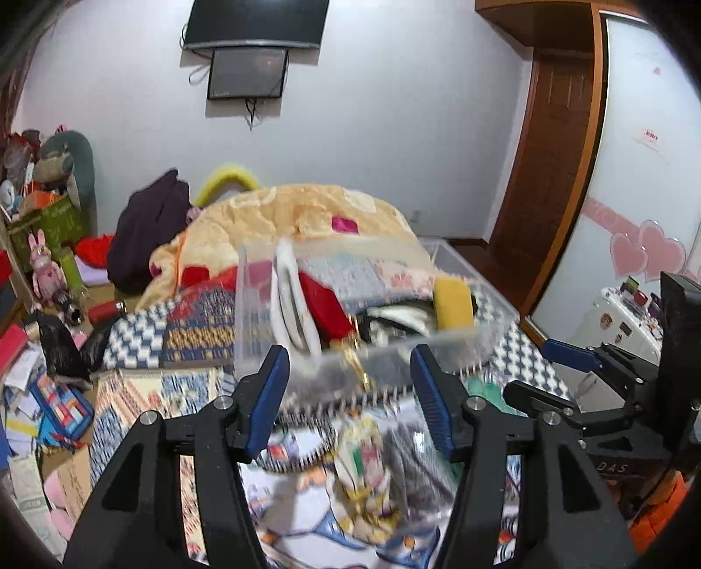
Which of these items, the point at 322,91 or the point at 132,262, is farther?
the point at 322,91

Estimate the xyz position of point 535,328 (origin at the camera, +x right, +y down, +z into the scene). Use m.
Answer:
(1.042, 0.259, 1.251)

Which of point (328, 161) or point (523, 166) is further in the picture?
point (523, 166)

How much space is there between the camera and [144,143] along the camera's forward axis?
1002 mm

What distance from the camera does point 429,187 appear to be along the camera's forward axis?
1836 millimetres

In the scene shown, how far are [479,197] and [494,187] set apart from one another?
0.206 meters

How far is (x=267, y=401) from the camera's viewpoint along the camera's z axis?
8.3 cm

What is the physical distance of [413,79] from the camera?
1.316m

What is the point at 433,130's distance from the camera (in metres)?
1.572

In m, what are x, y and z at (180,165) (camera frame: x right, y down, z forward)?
(-0.950, -0.652, 1.175)

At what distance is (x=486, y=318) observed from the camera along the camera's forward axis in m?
0.272

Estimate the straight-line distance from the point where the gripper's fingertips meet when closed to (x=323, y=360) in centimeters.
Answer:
4.6

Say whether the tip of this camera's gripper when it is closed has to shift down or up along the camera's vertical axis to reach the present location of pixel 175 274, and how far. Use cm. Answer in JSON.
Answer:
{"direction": "up", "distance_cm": 5.3}

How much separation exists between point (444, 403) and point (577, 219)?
146.2 centimetres

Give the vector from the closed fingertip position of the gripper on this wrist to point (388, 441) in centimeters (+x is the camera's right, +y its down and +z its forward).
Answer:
(2.7, 8.0, 3.8)

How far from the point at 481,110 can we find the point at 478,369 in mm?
2104

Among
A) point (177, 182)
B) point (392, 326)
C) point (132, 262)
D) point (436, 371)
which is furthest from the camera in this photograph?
point (177, 182)

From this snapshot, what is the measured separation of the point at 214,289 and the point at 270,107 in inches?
49.71

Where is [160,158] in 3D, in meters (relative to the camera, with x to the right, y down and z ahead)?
(-1.058, -0.688, 1.097)

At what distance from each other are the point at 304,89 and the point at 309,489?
5.286 feet

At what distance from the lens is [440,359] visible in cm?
22.6

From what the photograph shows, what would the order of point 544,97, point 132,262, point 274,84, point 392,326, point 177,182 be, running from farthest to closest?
1. point 544,97
2. point 274,84
3. point 177,182
4. point 132,262
5. point 392,326

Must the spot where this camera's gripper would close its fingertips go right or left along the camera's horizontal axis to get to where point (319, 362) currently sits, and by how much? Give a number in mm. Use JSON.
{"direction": "left", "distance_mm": 20}

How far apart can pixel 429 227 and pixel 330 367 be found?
6.720 feet

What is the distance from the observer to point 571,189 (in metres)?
1.368

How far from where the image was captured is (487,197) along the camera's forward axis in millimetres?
2088

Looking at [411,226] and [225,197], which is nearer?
[225,197]
